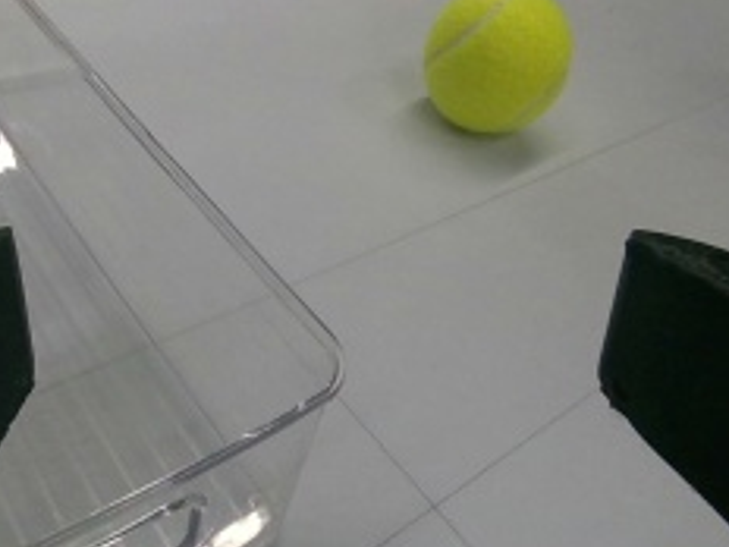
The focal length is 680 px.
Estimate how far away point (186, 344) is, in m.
0.223
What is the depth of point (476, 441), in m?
0.215
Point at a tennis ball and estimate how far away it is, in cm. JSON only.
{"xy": [501, 42], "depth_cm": 29.0}
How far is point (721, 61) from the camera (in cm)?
43.8
